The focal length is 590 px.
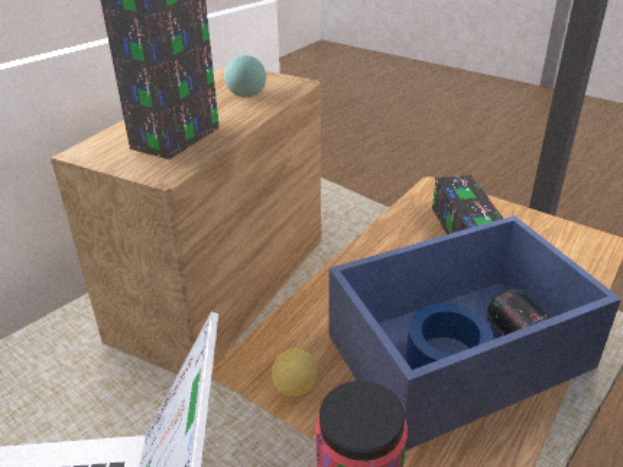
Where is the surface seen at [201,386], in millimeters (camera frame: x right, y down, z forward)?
(-94, 131, 521)

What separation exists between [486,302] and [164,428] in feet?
1.622

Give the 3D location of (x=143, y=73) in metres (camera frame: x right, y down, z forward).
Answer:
(-0.172, -0.166, 0.608)

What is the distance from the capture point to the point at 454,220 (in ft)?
3.193

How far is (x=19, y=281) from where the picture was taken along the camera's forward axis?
927mm

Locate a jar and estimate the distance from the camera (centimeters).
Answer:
[360,461], 52.0 centimeters

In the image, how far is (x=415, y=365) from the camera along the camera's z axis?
2.486 feet

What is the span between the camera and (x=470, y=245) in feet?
2.733

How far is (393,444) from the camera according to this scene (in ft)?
1.708

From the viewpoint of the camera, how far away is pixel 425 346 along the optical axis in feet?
2.432

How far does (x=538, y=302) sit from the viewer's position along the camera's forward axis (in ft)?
2.747

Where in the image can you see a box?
(162, 61)

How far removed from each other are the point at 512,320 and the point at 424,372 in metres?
0.212

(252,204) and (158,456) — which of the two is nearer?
(158,456)

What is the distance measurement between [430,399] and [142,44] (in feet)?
1.571

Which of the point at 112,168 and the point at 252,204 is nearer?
the point at 112,168

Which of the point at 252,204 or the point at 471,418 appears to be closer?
the point at 471,418

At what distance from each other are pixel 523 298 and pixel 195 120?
19.09 inches

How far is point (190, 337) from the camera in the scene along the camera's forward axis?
724 millimetres

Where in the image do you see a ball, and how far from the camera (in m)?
(245, 75), 0.764 m
